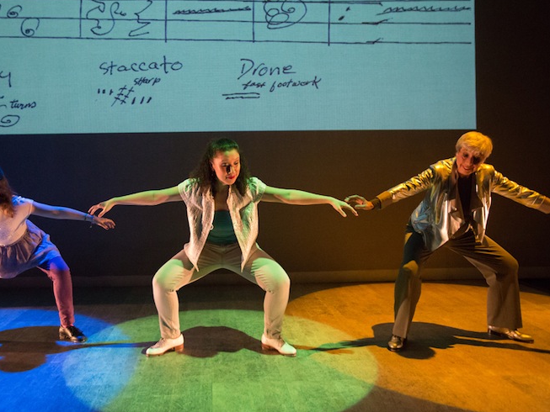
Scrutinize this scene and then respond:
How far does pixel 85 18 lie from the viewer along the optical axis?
4.85 meters

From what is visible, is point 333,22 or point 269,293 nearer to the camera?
point 269,293

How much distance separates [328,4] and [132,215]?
256 cm

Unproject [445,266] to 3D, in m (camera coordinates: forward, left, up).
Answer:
(5.39, -1.58, -0.57)

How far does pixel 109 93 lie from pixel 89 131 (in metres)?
0.38

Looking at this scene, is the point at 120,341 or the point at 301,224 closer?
the point at 120,341

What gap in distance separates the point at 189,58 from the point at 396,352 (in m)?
3.08

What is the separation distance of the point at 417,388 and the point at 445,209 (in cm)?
114

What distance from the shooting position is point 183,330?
12.1ft

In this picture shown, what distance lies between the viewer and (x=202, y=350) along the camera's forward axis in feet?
10.6

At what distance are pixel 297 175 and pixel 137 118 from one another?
1.51 meters

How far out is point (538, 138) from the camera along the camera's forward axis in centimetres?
539

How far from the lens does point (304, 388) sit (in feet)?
8.76

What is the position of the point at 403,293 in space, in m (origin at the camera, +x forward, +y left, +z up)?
(3.33, -0.74, -0.51)

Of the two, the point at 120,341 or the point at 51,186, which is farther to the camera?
the point at 51,186

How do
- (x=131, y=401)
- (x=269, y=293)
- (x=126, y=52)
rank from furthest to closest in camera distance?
(x=126, y=52)
(x=269, y=293)
(x=131, y=401)

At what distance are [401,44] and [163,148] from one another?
2.30 m

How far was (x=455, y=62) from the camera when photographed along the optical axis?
5168 mm

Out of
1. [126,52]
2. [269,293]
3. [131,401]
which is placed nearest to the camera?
[131,401]

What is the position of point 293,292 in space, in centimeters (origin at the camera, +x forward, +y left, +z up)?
(485, -16, -73)

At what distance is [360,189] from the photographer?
5257 millimetres

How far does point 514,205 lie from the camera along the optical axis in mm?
5440

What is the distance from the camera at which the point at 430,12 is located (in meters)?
5.13
